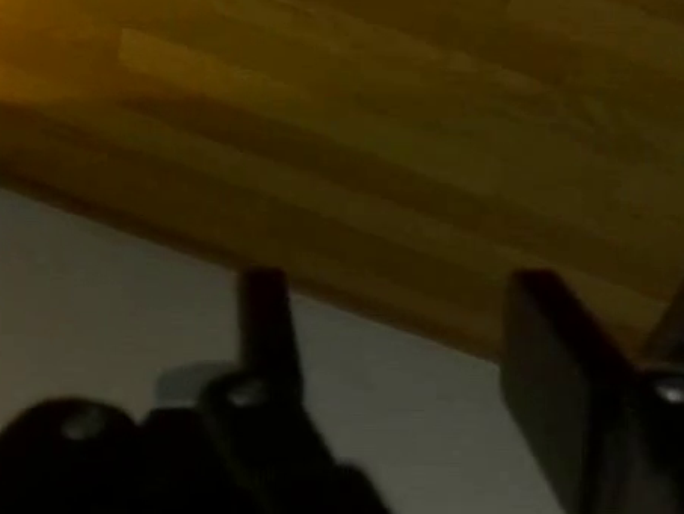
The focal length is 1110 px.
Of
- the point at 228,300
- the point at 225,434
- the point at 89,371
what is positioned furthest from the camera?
the point at 228,300

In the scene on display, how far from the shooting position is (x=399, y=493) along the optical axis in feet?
4.465

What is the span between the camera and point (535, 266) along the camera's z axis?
148.2 centimetres

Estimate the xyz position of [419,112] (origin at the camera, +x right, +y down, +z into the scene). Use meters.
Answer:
(0.092, -0.178, 1.379)

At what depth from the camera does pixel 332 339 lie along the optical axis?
1.531 meters

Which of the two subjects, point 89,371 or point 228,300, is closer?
point 89,371

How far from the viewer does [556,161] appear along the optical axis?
138.8 cm

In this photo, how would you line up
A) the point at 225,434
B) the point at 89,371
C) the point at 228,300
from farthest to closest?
the point at 228,300 → the point at 89,371 → the point at 225,434

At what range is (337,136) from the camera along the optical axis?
1419mm

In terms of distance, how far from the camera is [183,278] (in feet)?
5.005

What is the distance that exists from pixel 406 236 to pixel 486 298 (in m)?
0.139

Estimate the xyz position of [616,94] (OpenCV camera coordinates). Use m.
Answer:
(0.313, -0.189, 1.322)

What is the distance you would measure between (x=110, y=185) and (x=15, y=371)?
32.4 cm

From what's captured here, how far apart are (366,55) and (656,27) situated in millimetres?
324

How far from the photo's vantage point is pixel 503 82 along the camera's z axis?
133.6cm

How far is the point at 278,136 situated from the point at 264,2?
0.620 ft

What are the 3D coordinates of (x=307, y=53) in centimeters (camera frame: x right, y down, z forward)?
(-4.4, -24.9, 135.2)

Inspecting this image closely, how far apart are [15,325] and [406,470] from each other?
521 mm

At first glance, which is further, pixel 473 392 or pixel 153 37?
pixel 473 392

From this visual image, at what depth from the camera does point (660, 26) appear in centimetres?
126.1

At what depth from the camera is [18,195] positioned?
1.552 meters

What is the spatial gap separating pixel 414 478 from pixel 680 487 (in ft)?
4.293

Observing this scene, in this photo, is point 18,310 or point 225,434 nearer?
point 225,434
